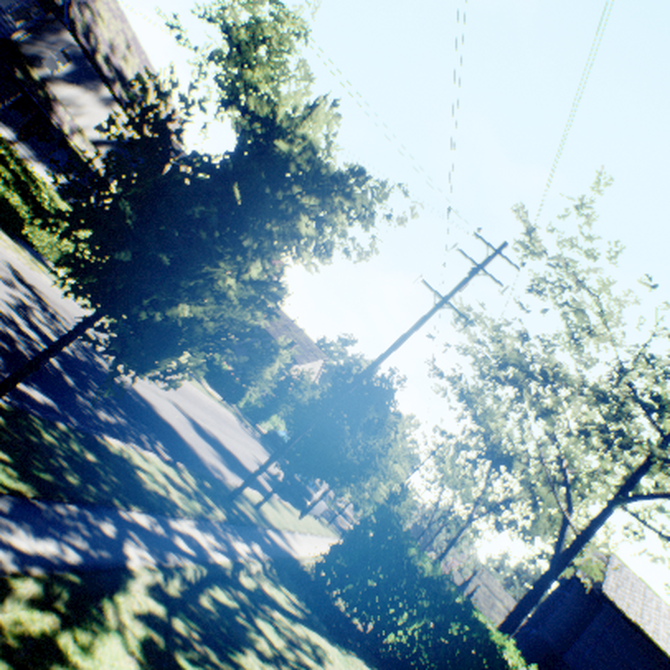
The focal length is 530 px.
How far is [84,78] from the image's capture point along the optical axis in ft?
112

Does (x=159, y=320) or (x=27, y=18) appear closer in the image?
(x=159, y=320)

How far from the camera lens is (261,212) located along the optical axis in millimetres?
7313

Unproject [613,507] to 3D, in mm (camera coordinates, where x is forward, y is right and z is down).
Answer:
(15207, 8537, 5290)

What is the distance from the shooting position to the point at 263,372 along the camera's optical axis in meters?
36.5

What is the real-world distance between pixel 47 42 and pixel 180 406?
23.2 m

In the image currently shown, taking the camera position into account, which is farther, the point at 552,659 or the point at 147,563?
the point at 552,659

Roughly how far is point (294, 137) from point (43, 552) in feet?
20.3

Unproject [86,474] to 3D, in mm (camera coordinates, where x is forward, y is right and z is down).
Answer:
(8780, -3873, 2232)

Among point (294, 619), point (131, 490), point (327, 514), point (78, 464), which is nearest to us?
point (78, 464)

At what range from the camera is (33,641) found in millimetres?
5097

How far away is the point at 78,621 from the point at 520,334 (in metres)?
13.3

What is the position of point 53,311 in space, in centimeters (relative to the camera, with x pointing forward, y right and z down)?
(1656, -817, -67)

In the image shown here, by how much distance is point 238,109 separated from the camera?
34.2m

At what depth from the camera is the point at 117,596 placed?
22.5 ft

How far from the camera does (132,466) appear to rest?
10964mm

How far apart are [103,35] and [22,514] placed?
120 ft

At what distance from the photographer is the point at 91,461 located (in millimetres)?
9391

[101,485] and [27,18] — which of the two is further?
[27,18]

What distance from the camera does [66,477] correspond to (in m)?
8.10

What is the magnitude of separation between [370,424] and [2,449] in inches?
501

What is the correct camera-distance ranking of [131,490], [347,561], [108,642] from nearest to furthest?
[108,642] → [131,490] → [347,561]

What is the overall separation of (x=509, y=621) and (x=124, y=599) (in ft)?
45.5
